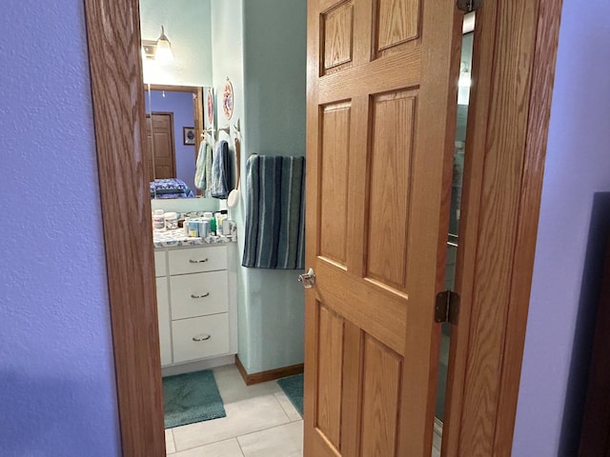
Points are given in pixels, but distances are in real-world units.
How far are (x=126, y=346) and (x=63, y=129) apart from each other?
370mm

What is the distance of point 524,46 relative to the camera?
0.93 m

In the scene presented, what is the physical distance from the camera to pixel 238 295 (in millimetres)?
2688

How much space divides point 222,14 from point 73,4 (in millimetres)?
2262

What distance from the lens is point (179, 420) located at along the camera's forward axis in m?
2.23

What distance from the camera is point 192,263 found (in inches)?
101

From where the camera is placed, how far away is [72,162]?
2.16ft

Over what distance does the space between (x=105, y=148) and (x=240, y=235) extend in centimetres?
191

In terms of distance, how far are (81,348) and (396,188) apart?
892mm

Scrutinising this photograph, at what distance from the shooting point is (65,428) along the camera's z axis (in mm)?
729

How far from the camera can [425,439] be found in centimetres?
120

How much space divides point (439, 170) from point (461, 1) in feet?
1.30

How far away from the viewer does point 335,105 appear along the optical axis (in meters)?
1.51

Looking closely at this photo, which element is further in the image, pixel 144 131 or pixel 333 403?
pixel 333 403

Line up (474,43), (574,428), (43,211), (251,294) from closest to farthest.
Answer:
(43,211), (474,43), (574,428), (251,294)

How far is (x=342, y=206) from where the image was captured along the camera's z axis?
1.50 meters

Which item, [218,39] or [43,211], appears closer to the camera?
[43,211]

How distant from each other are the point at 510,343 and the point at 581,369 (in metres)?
0.35

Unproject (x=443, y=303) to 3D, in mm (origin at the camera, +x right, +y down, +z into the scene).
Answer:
(371, 200, 1143)

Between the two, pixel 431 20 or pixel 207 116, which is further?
pixel 207 116

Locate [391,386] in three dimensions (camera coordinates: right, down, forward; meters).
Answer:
(0.27, 0.49, 1.33)

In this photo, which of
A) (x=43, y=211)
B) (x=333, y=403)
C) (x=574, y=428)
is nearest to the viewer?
(x=43, y=211)

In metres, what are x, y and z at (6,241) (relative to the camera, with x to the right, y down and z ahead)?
(-0.46, 0.02, 0.65)
